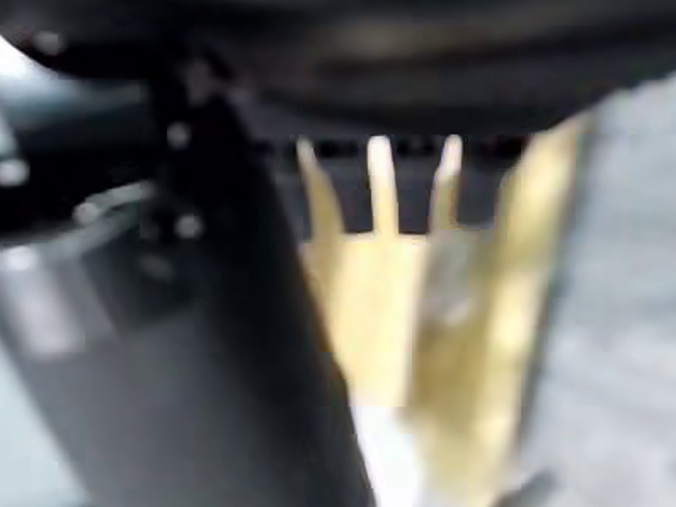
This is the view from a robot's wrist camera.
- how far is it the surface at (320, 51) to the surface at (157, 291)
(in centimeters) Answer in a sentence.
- The surface at (320, 51) and the surface at (157, 291) sit about 3.4 cm from each other.
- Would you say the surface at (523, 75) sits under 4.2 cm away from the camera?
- no
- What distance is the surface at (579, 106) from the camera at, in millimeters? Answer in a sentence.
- Relative to the camera, the surface at (579, 106) sits at a depth of 68 mm.
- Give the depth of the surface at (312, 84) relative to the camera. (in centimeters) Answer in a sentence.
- The surface at (312, 84) sits 6.3 cm from the camera.
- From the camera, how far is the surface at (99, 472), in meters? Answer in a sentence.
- The range from the camera to the surface at (99, 472) is 0.080 m.
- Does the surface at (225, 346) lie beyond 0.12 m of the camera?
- no
